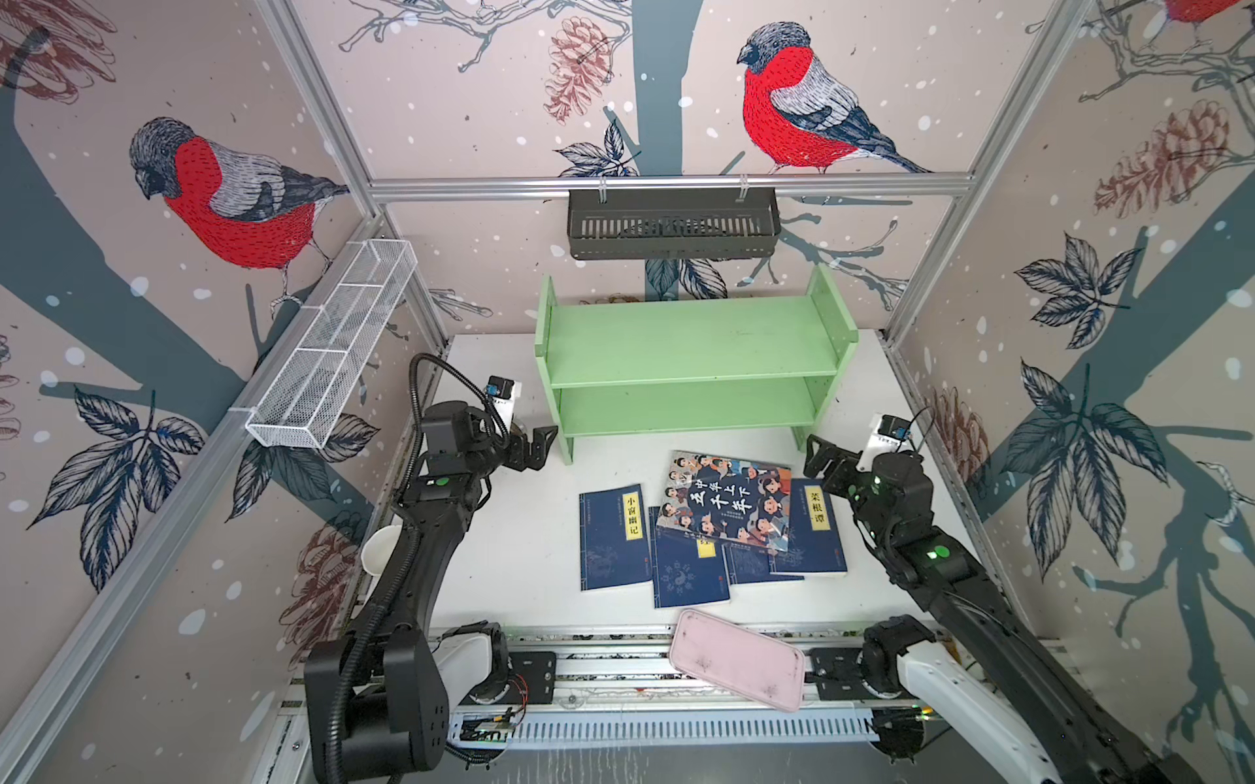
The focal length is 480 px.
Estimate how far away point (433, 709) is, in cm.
42.4
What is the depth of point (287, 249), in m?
0.765
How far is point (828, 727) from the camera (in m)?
0.704
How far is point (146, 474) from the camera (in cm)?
54.5
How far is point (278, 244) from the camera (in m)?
0.748
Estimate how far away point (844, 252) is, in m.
1.089
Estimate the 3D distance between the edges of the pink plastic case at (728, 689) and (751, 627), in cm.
9.5
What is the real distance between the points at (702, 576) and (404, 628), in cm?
53.2
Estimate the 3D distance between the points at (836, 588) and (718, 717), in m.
0.286
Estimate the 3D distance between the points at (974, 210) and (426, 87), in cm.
107.3
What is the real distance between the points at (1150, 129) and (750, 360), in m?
0.585
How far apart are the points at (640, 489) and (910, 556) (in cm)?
49.3
